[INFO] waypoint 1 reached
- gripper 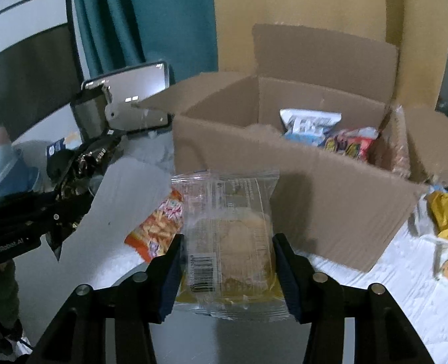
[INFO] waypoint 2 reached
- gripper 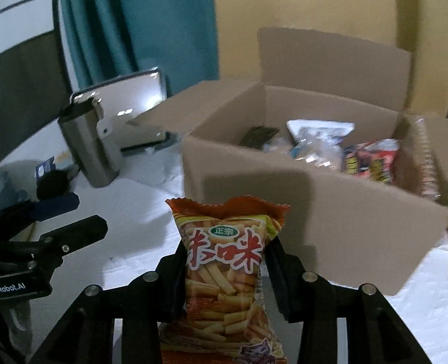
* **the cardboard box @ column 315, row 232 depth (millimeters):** 165
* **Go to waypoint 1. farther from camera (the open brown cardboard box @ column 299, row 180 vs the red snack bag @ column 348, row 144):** red snack bag
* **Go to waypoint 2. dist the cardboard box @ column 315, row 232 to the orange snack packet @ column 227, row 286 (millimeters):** 118
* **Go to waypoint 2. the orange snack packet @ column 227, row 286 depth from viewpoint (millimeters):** 78
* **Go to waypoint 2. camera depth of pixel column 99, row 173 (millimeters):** 331
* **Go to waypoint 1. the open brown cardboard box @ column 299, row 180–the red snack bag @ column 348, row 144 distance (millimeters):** 122
